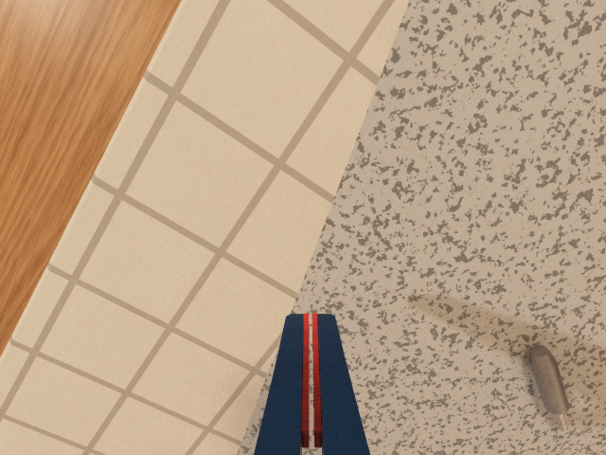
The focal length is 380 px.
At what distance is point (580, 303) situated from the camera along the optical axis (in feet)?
0.556

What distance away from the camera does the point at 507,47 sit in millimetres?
130

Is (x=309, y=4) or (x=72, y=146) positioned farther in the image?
(x=72, y=146)

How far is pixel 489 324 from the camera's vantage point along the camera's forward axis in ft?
0.563

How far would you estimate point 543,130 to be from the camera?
5.53 inches

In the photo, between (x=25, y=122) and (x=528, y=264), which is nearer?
(x=528, y=264)

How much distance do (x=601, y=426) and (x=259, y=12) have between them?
0.256 metres

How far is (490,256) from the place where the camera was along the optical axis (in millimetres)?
159

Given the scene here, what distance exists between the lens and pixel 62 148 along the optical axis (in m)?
0.723

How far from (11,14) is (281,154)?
77.4 centimetres

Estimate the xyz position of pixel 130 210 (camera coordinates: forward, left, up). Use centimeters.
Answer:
(14.5, 6.7, 0.6)

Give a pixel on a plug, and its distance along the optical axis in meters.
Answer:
(549,384), 0.173 meters

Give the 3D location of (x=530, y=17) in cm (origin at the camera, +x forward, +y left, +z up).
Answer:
(12.7, -7.7, 7.1)

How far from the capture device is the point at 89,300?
6.26 inches

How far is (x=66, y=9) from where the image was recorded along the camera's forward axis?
640 mm

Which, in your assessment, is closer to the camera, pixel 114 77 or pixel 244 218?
pixel 244 218

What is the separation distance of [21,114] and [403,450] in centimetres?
82.9

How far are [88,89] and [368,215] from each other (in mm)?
724
